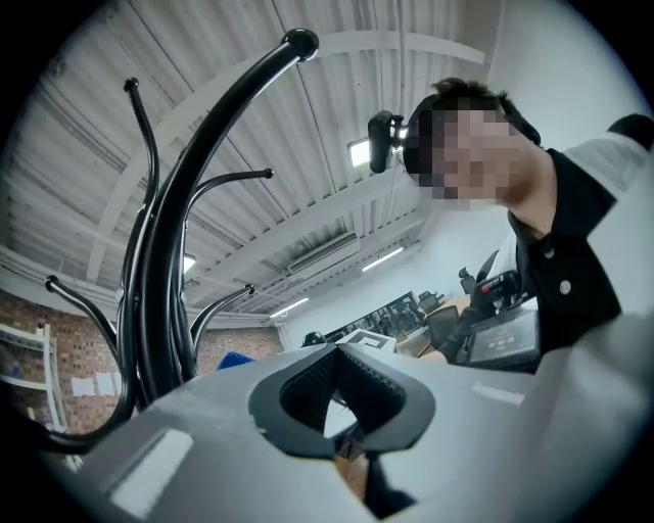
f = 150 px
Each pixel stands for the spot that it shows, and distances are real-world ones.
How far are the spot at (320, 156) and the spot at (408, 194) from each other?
2.18 m.
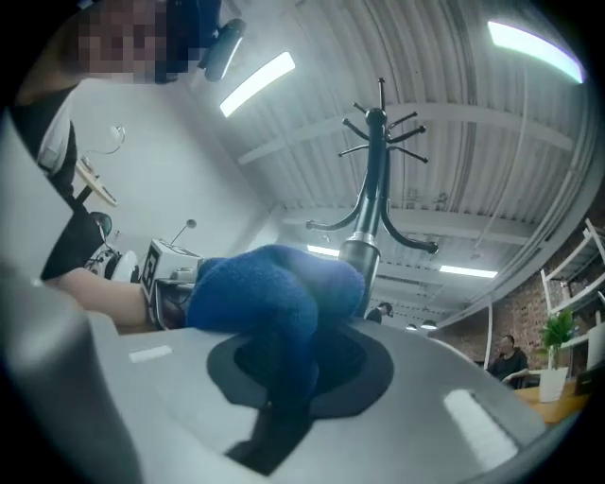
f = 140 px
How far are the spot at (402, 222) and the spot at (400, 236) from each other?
2.32 m.
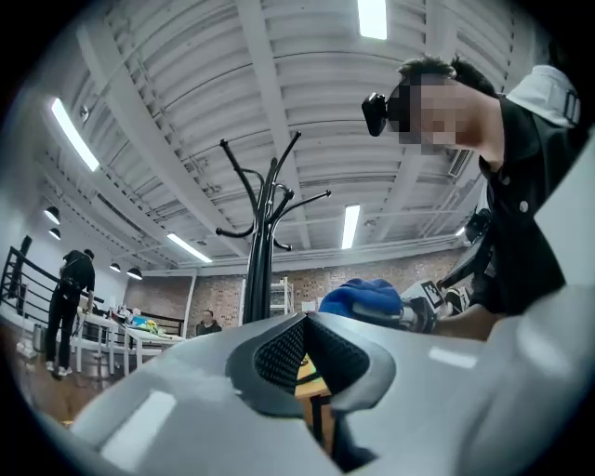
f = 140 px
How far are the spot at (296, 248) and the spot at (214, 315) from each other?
2.90 m.
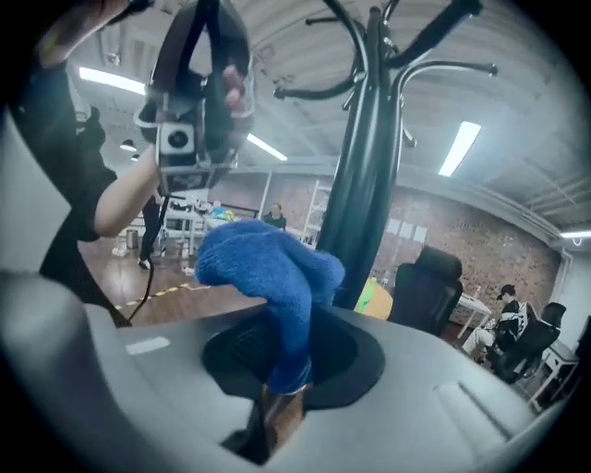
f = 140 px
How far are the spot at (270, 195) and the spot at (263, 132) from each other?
2.02 m.
